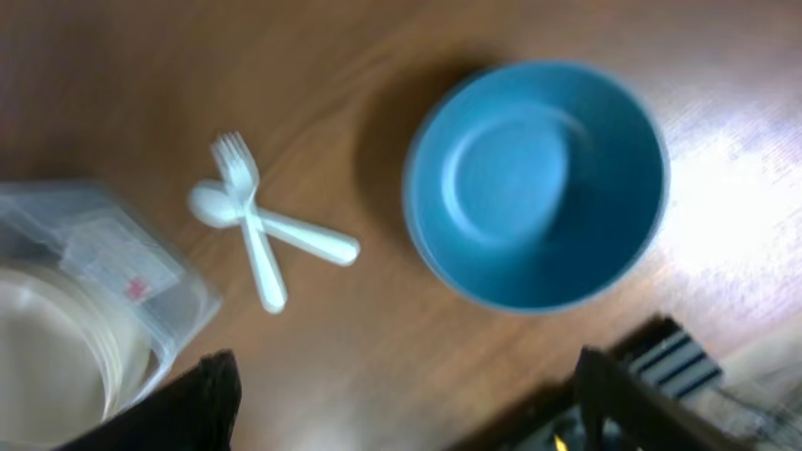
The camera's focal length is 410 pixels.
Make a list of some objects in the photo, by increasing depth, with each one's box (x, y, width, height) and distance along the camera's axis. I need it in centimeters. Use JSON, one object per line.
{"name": "clear plastic container", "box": [0, 180, 221, 225], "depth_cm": 30.5}
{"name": "blue bowl", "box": [404, 61, 264, 252], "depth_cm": 32.9}
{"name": "white plastic fork", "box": [212, 133, 75, 180], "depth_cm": 35.2}
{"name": "white plastic spoon", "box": [189, 180, 171, 86], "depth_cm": 36.1}

